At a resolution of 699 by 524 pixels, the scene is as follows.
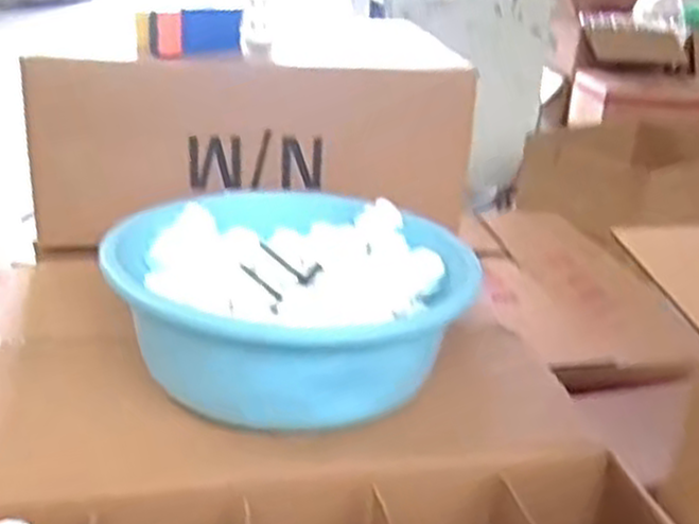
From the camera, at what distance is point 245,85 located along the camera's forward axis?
3.534ft

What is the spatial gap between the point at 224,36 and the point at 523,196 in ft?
5.004

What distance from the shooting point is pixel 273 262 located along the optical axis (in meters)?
0.872

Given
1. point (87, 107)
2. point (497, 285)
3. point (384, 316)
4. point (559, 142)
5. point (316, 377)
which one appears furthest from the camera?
point (559, 142)

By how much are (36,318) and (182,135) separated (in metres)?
0.315

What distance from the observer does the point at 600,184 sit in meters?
2.379

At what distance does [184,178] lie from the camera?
3.606 ft

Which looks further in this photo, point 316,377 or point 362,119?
point 362,119

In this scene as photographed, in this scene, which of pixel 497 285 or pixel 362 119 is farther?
pixel 497 285

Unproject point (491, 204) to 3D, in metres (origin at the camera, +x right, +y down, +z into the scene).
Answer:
(0.446, -0.181, 2.672)

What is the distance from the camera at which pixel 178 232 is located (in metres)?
0.892

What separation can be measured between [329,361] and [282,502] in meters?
0.133

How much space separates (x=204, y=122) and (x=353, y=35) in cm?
30.1

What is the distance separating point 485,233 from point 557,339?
34.3 cm

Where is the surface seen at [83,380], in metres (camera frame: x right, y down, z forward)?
(-0.258, 0.115, 0.827)

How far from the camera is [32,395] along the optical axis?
31.64 inches

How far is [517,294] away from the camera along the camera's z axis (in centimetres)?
151.1

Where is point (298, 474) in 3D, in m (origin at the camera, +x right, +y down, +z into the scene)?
(-0.046, 0.191, 0.761)

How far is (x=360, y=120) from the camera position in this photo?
110.8cm

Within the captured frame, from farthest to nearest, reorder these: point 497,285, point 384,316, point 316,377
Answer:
point 497,285, point 384,316, point 316,377

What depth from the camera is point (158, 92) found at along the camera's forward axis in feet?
3.477

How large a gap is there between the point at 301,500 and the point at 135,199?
0.504 m
